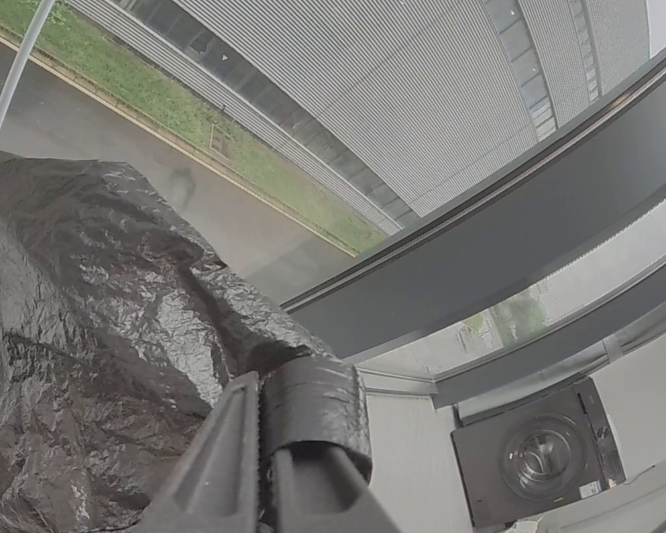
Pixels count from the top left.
camera range gap pixel (475, 478) over pixel (417, 500): 0.43 m
real distance pixel (309, 287) to pixel (417, 500): 1.25 m
pixel (380, 282) distance from pixel (387, 266): 0.03 m
line length pixel (392, 486) to pixel (475, 478): 0.86 m
